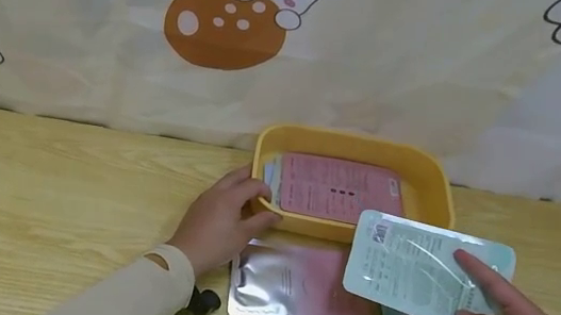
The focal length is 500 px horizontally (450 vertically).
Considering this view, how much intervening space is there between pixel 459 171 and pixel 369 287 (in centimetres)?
29.2

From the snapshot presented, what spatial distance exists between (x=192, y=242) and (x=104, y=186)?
6.85 inches

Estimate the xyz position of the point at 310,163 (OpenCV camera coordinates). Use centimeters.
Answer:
(4.0, 0.9, 73.5)

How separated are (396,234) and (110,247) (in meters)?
0.328

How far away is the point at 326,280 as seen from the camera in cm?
63.1

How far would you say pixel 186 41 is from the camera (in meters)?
0.564

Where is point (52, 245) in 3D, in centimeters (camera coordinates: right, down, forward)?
(-27.4, 12.2, 56.6)

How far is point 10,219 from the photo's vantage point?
56.7cm

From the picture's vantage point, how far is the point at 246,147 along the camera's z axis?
2.451 ft

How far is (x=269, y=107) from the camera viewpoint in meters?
0.662

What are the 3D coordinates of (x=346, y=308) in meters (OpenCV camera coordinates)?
(0.073, 0.196, 0.620)

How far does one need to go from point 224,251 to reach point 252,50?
0.253 m

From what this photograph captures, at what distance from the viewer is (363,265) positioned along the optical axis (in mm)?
563

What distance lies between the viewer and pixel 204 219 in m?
0.560

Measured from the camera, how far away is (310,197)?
699 millimetres

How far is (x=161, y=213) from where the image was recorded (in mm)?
633
